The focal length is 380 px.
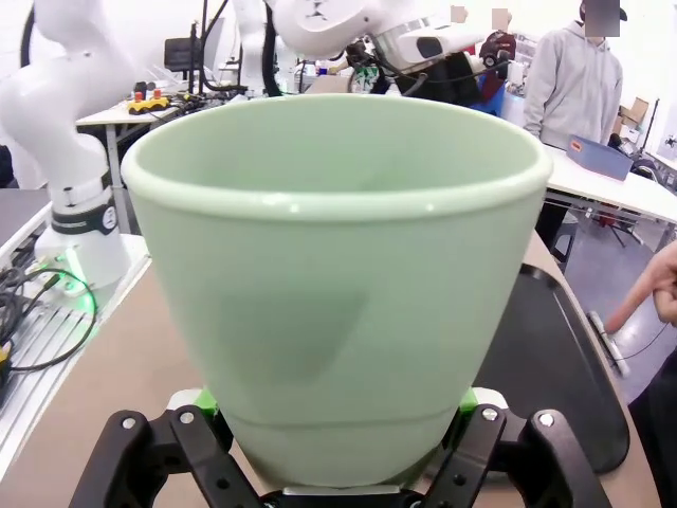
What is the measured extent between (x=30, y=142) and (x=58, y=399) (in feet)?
1.183

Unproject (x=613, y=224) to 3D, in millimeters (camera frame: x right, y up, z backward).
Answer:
(2661, 381, -3045)

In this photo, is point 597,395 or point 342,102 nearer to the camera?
point 342,102

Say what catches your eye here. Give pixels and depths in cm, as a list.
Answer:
- tumbler (339, 275): 5.4 cm

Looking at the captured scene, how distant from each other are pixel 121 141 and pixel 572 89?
2.199 m

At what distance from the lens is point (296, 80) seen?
2286 mm

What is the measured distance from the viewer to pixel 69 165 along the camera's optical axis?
45.2 centimetres

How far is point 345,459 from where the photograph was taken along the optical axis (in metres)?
0.087

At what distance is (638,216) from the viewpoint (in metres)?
1.327

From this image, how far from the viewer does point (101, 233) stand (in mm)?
541

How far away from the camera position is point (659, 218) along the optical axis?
1.014 meters

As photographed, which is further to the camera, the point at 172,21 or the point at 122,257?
the point at 172,21

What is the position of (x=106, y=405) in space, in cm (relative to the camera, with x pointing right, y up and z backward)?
(-20.9, -12.7, -28.1)

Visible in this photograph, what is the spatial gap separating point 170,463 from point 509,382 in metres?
0.353

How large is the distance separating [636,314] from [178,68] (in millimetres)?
4753

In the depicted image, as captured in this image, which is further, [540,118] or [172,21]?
[172,21]

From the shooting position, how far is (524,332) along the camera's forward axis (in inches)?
16.66

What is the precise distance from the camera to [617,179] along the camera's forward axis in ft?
4.098
